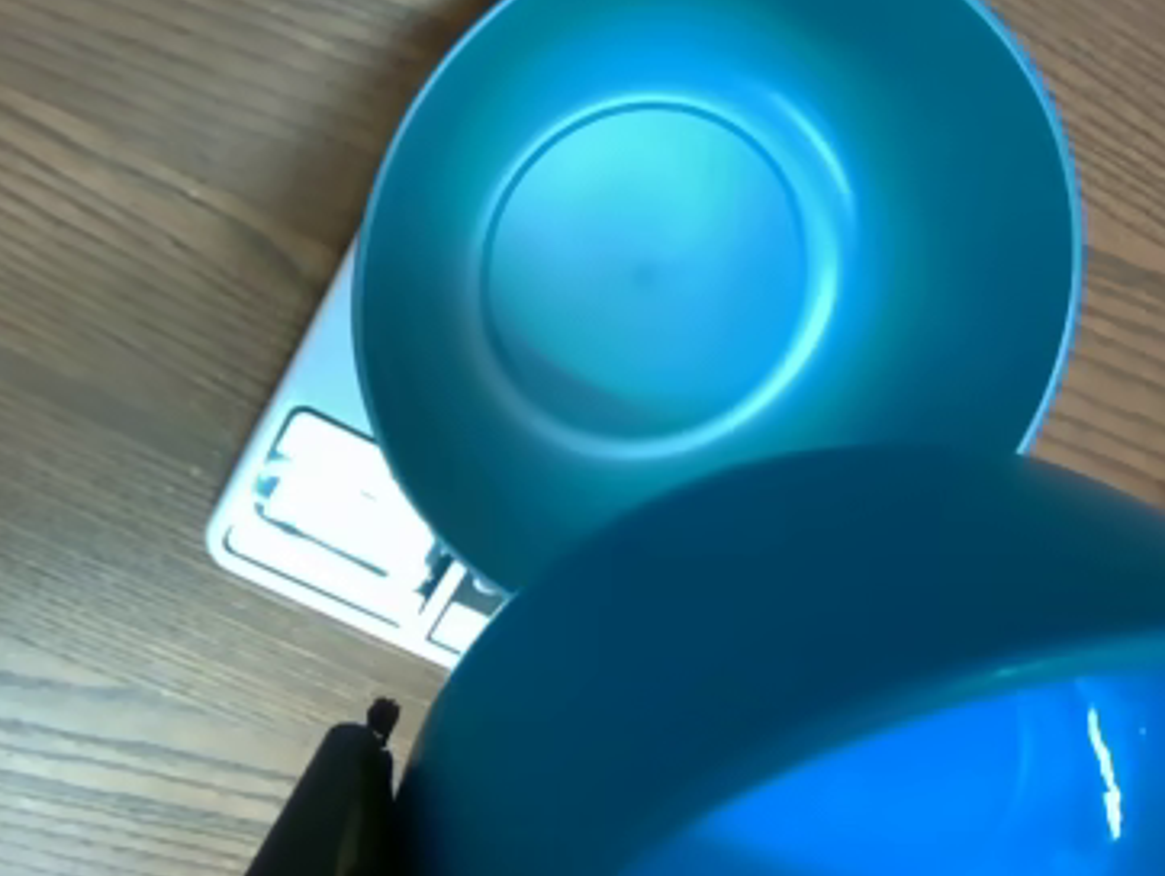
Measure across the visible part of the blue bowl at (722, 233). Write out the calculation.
Real size: about 15.9 cm
Opposite edges: (357, 319), (1058, 124)
Size in the image = sqrt((1058 - 357)^2 + (319 - 124)^2) = 728 px
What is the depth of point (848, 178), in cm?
28.1
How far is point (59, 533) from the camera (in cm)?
33.7
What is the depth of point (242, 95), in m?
0.31
